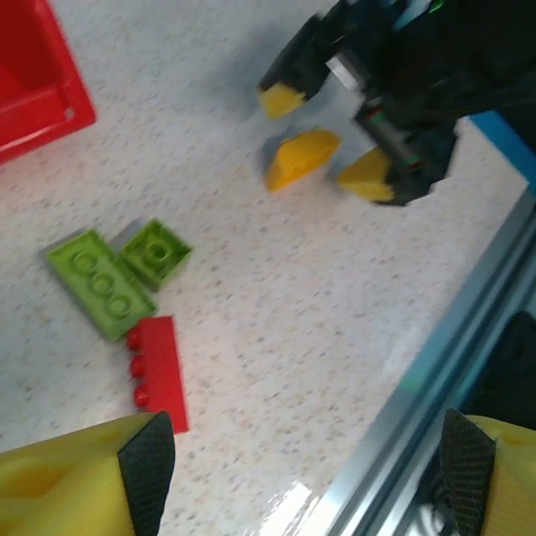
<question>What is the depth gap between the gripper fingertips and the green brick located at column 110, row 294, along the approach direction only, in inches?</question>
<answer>That'd be 6.2 in.</answer>
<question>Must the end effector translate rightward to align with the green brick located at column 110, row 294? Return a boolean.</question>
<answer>False</answer>
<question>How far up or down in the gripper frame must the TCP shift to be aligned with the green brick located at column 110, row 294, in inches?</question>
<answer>Move 2.2 in down.</answer>
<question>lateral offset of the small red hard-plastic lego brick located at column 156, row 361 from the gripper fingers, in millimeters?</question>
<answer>Maybe 82 mm to the left.</answer>
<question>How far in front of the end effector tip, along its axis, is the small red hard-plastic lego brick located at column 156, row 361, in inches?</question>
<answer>Roughly 4.8 in ahead of the tips.</answer>
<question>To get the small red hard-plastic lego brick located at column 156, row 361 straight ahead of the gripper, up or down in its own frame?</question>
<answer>You'd move down.</answer>
